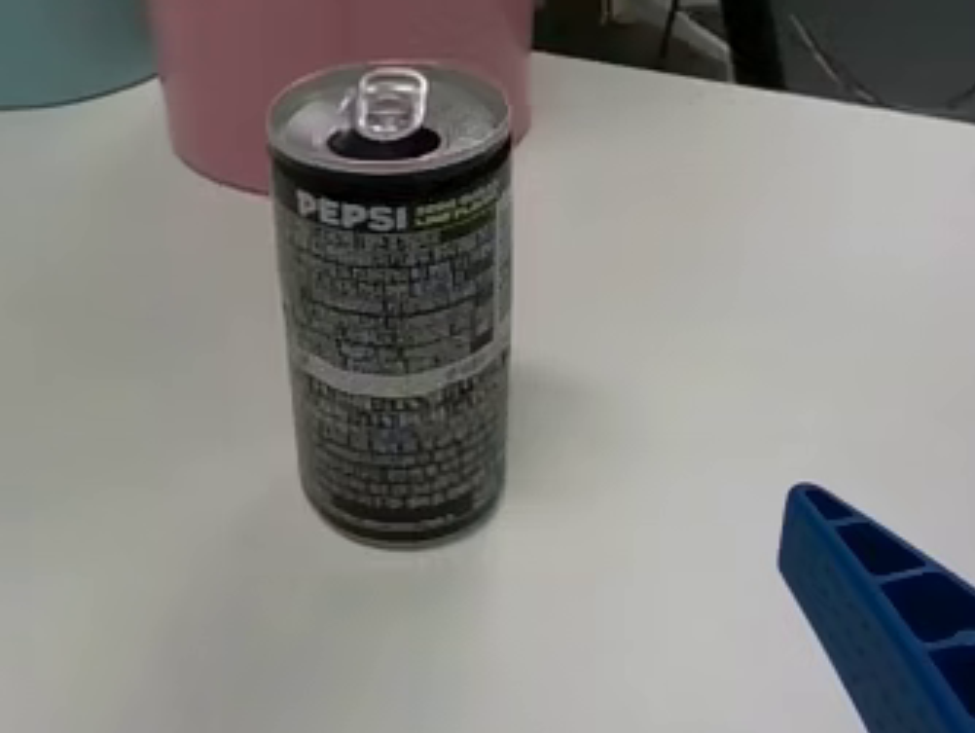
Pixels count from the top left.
width check, the can seen at (395, 311) vs 0.02 metres: is it wider
Answer yes or no.
Yes
What's the span of the can seen at (395, 311) along its longest direction? Use m. Round it. Number only.
0.11
